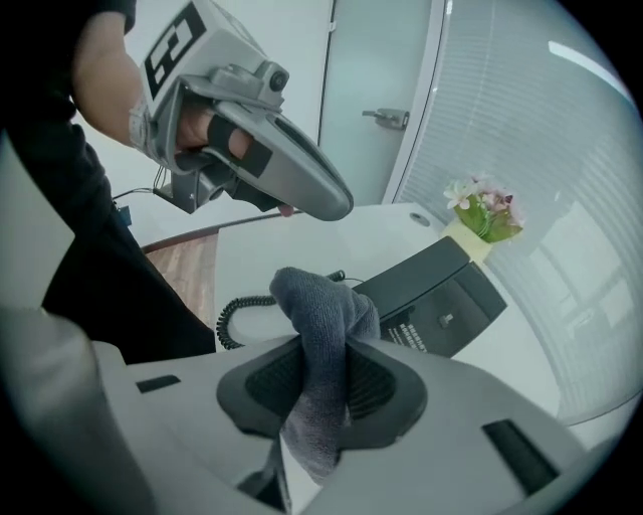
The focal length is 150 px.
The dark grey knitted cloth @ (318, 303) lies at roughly 90 millimeters from the camera.
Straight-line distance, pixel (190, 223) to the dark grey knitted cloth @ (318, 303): 1753 millimeters.
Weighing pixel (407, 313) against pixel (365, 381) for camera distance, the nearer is pixel (365, 381).
